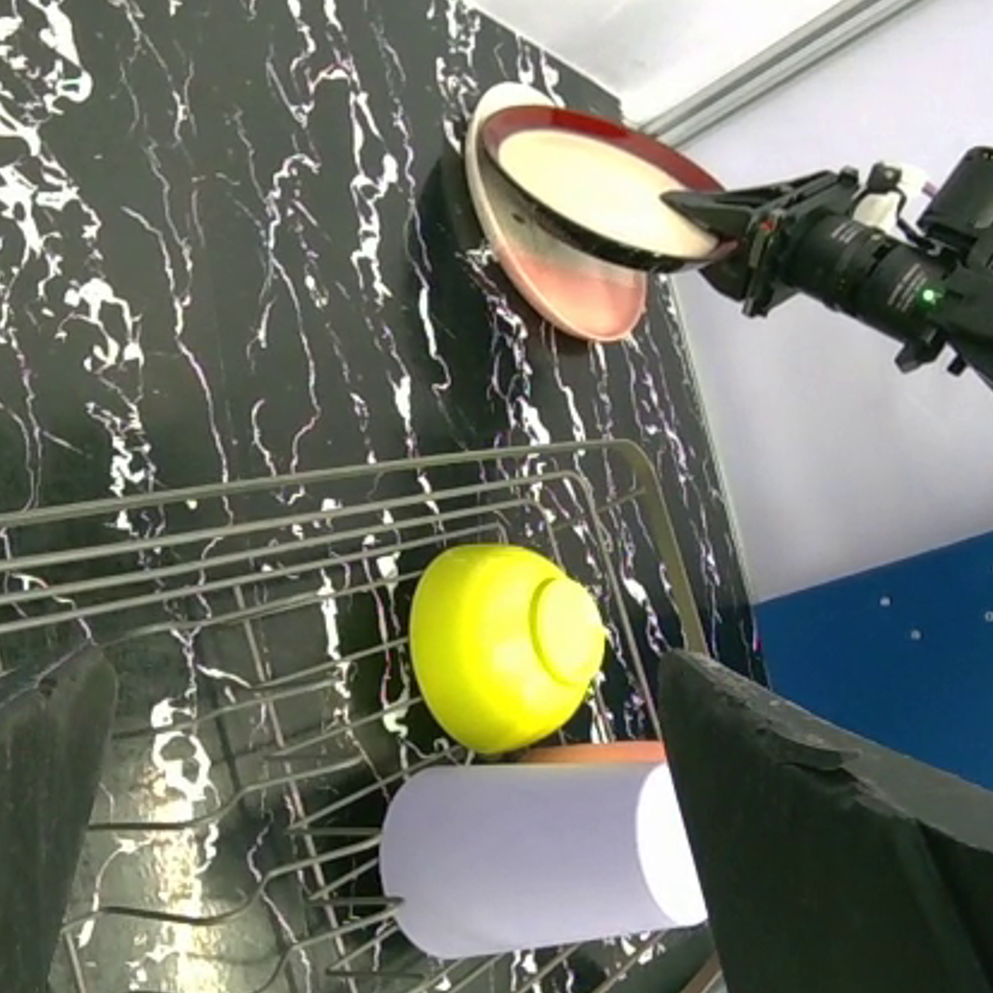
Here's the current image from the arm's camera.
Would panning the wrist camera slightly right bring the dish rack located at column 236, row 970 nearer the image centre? No
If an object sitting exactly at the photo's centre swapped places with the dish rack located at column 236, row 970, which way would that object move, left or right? Left
